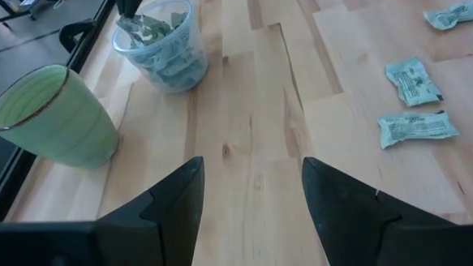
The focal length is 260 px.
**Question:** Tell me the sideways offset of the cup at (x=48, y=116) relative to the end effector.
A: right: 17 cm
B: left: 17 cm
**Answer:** B

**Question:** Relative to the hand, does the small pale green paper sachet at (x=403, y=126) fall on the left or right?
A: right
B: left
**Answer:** A

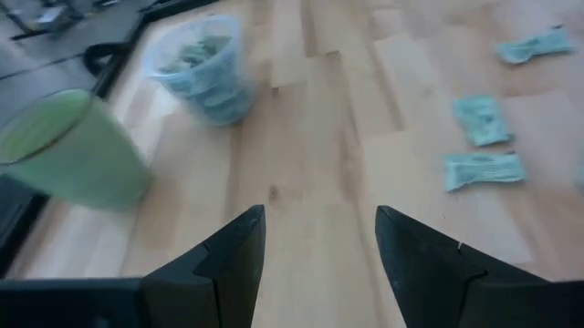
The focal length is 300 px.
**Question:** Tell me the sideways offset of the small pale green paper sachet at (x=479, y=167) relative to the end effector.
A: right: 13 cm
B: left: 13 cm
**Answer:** A

